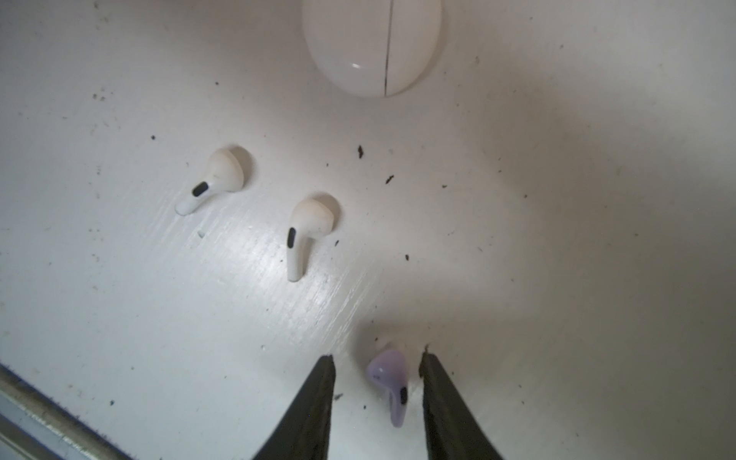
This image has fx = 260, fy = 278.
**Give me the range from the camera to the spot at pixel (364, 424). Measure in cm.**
11.4 centimetres

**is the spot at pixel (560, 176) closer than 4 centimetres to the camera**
no

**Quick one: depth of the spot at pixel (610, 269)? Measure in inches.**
4.3 inches

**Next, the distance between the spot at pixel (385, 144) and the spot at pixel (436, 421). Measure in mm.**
90 millimetres

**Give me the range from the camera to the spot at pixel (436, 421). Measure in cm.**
7.3 centimetres

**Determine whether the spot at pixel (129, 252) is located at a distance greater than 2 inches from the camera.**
yes

